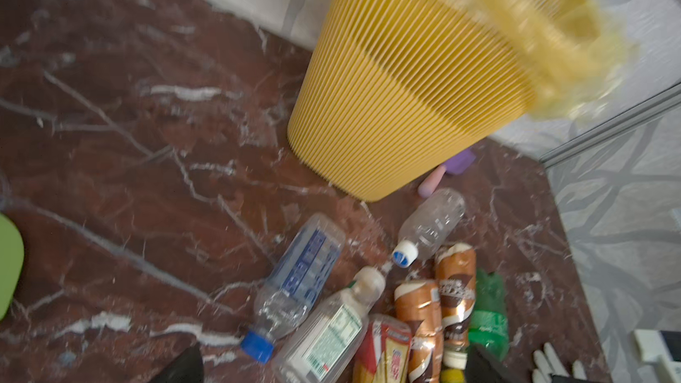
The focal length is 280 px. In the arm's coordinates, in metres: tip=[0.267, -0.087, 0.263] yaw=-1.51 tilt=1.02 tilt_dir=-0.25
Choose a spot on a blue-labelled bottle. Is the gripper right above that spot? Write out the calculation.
Blue-labelled bottle: pixel (290, 292)
Spot straight below the gripper: (224, 362)
Gap right in the image ~ 0.048 m
Gap up in the image ~ 0.061 m
Image right, in the arm's axes = (cos(yaw), sin(yaw)) = (cos(-1.51), sin(-1.51)) = (0.061, -0.998)
Image up, in the arm's axes = (-sin(yaw), cos(yaw)) = (0.998, 0.061)
Move = gap right * image right + gap up * image up = 0.048 * (0.061, -0.998) + 0.061 * (0.998, 0.061) = (0.064, -0.044) m
Goal = tip + move = (0.267, -0.087) + (0.064, -0.044) = (0.331, -0.131) m
Distance to move = sqrt(0.064**2 + (-0.044)**2) = 0.078 m
Lined up (within 0.02 m)? 0.078 >= 0.02, so no
